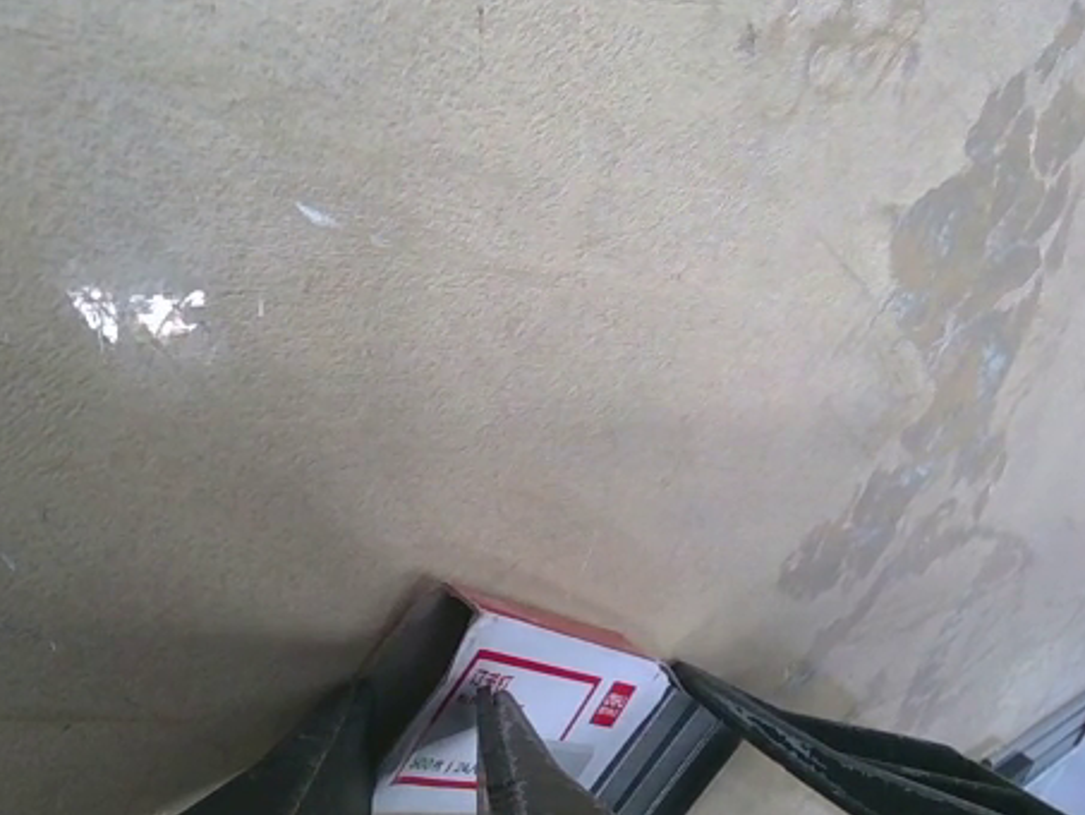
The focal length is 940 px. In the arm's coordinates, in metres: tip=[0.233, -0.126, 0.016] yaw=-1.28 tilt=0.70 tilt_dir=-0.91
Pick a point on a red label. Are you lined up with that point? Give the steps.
Red label: at (621, 691)
Going straight down, the gripper lands at: (405, 686)
Gap right in the image ≈ 0.048 m
Gap up in the image ≈ -0.026 m
Image right, in the arm's axes = (cos(yaw), sin(yaw)) = (cos(-1.28), sin(-1.28)) = (0.287, -0.958)
Image up, in the arm's axes = (-sin(yaw), cos(yaw)) = (0.958, 0.287)
Move = gap right × image right + gap up × image up = 0.048 × (0.287, -0.958) + (-0.026) × (0.958, 0.287) = (-0.011, -0.053) m
Target = tip + move = (0.233, -0.126) + (-0.011, -0.053) = (0.222, -0.179) m
Length of the move = √((-0.011)² + (-0.053)²) = 0.054 m
Lined up (within 0.02 m)? 0.054 ≥ 0.02, so no
